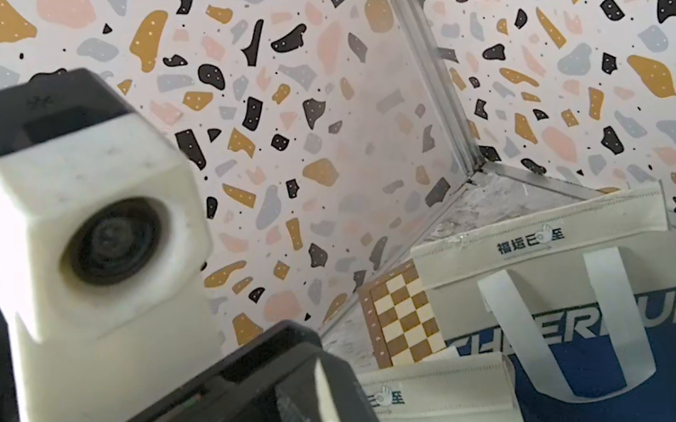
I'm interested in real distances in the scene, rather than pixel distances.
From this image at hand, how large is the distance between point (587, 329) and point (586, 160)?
41.2 centimetres

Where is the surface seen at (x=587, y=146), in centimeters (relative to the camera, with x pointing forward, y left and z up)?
(78.8, -35.1, 8.7)

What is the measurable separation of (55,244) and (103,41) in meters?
0.677

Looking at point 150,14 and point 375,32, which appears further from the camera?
point 375,32

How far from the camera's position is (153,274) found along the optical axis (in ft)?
0.395

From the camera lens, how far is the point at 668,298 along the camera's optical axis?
431 millimetres

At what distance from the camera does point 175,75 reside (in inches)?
29.67

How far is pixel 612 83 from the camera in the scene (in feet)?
2.250

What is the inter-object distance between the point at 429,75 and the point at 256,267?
15.86 inches

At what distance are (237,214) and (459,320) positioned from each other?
17.43 inches

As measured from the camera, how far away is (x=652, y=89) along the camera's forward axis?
25.47 inches

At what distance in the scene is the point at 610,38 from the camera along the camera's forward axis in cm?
64.7

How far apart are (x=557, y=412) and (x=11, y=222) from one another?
1.595ft

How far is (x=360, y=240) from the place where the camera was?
3.163 ft

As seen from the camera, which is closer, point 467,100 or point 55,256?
point 55,256

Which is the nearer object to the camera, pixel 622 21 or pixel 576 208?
pixel 576 208

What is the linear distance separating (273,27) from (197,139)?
0.182 meters

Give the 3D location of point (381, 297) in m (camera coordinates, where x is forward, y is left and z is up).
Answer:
(0.821, -0.062, -0.111)

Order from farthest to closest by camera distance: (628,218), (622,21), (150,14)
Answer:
(150,14) → (622,21) → (628,218)

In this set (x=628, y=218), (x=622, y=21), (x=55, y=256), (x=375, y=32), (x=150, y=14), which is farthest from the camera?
(x=375, y=32)

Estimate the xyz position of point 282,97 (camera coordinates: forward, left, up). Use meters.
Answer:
(0.833, 0.081, 0.159)

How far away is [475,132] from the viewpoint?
38.47 inches

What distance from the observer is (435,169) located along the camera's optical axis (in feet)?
3.302
